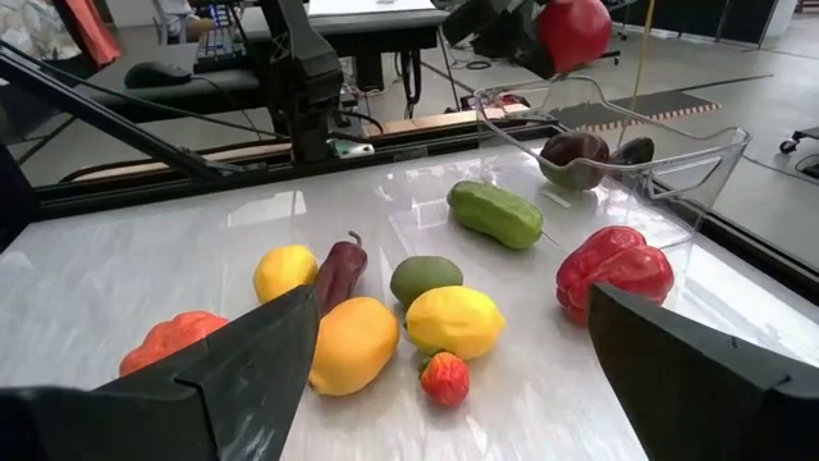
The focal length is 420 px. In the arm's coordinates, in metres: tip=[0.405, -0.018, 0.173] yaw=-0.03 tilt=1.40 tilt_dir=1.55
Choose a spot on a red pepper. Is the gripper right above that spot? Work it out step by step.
Red pepper: pixel (616, 260)
Where the gripper would land: below the image
Error right in the image ≈ 0.130 m
Error up in the image ≈ 0.168 m
Image right, in the arm's axes = (cos(yaw), sin(yaw)) = (cos(-0.03), sin(-0.03)) = (1.000, -0.030)
Image up, in the arm's axes = (-sin(yaw), cos(yaw)) = (0.030, 1.000)
Move = error right · image right + error up · image up = 0.130 · (1.000, -0.030) + 0.168 · (0.030, 1.000) = (0.135, 0.164) m
Goal = tip + move = (0.405, -0.018) + (0.135, 0.164) = (0.540, 0.146) m
Length of the move = √(0.135² + 0.164²) = 0.212 m
Lined up (within 0.02 m)? 0.212 ≥ 0.02, so no
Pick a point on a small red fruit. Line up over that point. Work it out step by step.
Small red fruit: pixel (444, 370)
Where the gripper would land: below the image
Error right in the image ≈ 0.001 m
Error up in the image ≈ 0.103 m
Image right, in the arm's axes = (cos(yaw), sin(yaw)) = (cos(-0.03), sin(-0.03)) = (1.000, -0.030)
Image up, in the arm's axes = (-sin(yaw), cos(yaw)) = (0.030, 1.000)
Move = error right · image right + error up · image up = 0.001 · (1.000, -0.030) + 0.103 · (0.030, 1.000) = (0.004, 0.103) m
Goal = tip + move = (0.405, -0.018) + (0.004, 0.103) = (0.409, 0.085) m
Length of the move = √(0.004² + 0.103²) = 0.103 m
Lined up already (within 0.02 m)? 0.103 ≥ 0.02, so no
